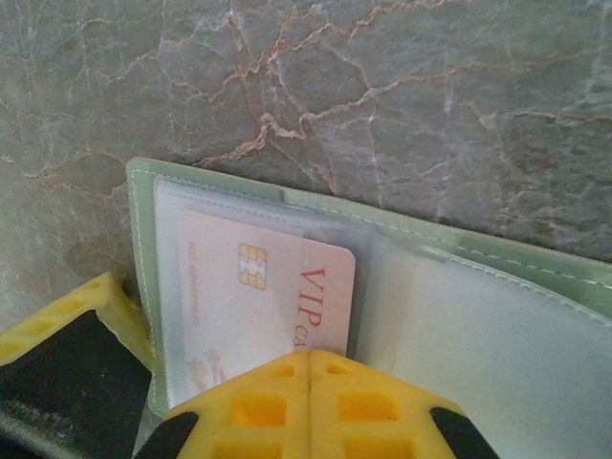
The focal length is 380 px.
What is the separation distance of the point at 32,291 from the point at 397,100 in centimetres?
22.4

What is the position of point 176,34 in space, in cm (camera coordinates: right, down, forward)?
(-3.9, -5.6, 10.8)

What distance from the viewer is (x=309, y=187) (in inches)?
3.76

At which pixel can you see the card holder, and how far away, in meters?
(141,251), 0.136 meters

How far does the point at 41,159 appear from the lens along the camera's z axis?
0.167 m

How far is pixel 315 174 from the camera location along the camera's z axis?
94 millimetres

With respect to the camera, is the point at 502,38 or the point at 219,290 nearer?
the point at 502,38

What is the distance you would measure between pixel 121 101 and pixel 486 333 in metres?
0.131

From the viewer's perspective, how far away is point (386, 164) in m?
0.083

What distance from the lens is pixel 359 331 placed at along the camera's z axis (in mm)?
93

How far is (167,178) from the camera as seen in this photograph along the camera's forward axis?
0.122 m

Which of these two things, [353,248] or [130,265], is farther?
[130,265]

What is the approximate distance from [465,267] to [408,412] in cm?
3.1

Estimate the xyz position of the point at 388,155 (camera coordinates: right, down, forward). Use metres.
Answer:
(0.017, -0.016, 0.083)

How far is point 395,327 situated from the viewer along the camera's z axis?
0.087 metres

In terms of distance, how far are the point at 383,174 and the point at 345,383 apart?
0.147ft

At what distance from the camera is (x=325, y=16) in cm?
8.3

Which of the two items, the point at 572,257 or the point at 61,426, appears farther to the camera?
the point at 61,426
